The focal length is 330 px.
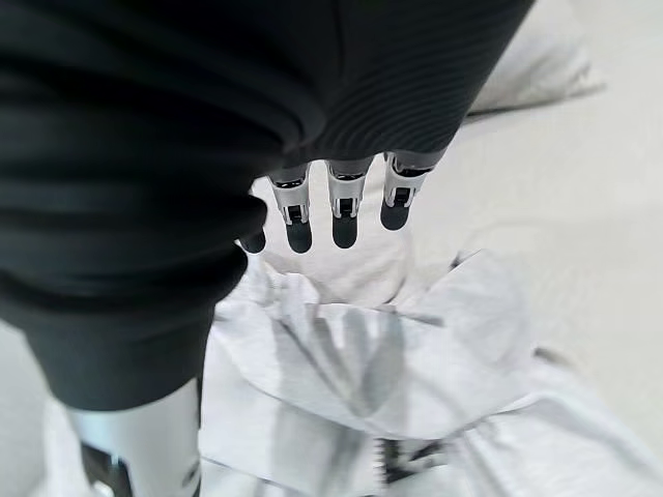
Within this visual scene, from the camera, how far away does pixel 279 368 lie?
26.5 centimetres

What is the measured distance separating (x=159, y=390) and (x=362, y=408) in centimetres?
19.2

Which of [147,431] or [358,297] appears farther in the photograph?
[358,297]

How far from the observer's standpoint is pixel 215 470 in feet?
0.781

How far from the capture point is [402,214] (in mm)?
157

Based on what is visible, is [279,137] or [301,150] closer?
[279,137]

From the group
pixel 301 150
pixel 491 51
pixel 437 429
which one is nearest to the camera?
pixel 491 51

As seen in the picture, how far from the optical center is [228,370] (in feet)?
0.936

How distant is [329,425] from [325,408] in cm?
1.2

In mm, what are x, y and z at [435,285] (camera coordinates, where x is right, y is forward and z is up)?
(101, 276, -18)

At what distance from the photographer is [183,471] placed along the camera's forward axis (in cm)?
8.9

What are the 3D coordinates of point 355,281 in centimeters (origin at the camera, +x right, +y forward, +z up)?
(3.7, 29.6, -1.5)

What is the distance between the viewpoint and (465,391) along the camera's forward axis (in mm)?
225

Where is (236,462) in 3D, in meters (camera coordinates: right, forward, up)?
(-0.057, 0.238, -0.144)

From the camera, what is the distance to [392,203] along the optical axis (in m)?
0.150

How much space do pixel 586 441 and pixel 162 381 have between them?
242 mm

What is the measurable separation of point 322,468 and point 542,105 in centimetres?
41.8

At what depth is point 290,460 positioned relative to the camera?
0.759 ft

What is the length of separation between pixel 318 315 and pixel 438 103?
0.222m

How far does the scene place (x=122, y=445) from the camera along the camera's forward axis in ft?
0.254

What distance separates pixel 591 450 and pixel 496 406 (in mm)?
52

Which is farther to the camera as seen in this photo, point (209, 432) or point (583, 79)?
point (583, 79)

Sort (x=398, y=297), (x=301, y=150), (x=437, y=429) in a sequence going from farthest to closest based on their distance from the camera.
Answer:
(x=398, y=297), (x=437, y=429), (x=301, y=150)
